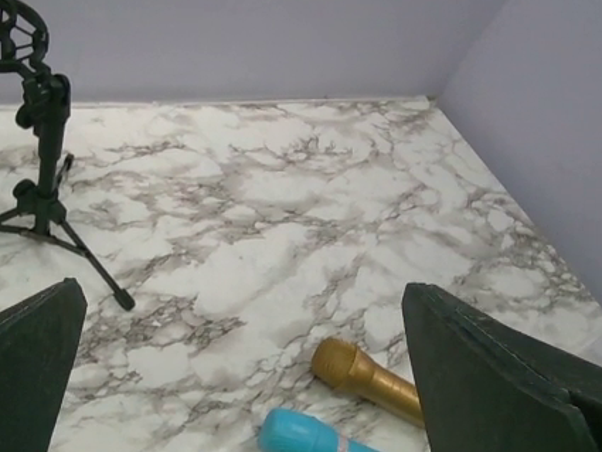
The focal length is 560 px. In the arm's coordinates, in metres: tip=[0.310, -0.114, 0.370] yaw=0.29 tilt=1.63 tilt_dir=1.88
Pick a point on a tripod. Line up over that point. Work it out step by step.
Tripod: at (50, 155)
Going straight down, the gripper lands: below the picture
Offset right in the picture ≈ -0.106 m
Offset up in the picture ≈ 0.265 m
Picture right, in the arm's axes = (cos(yaw), sin(yaw)) = (cos(0.29), sin(0.29)) = (0.958, 0.286)
Picture up, in the arm's axes = (-sin(yaw), cos(yaw)) = (-0.286, 0.958)
Move = offset right · picture right + offset up · picture up = -0.106 · (0.958, 0.286) + 0.265 · (-0.286, 0.958) = (-0.177, 0.224) m
Target = tip + move = (0.310, -0.114) + (-0.177, 0.224) = (0.133, 0.110) m
Distance to move = √((-0.177)² + 0.224²) = 0.285 m
Lined up before the move (within 0.02 m)? 0.285 ≥ 0.02, so no
